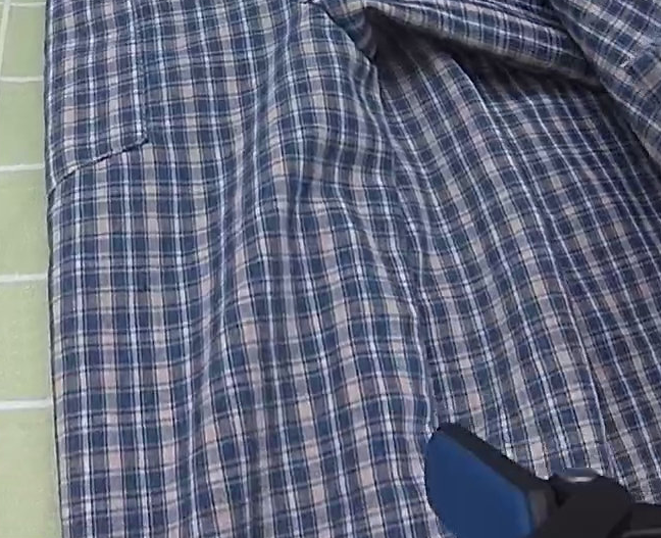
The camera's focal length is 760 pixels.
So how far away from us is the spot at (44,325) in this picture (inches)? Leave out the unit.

9.5

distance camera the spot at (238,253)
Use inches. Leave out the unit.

9.4

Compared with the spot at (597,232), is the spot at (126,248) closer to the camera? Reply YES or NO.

YES

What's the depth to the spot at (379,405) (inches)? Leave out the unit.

8.9

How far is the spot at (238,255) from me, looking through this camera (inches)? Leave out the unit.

9.4

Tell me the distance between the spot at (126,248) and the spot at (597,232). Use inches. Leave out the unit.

6.9

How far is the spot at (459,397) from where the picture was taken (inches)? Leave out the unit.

9.2

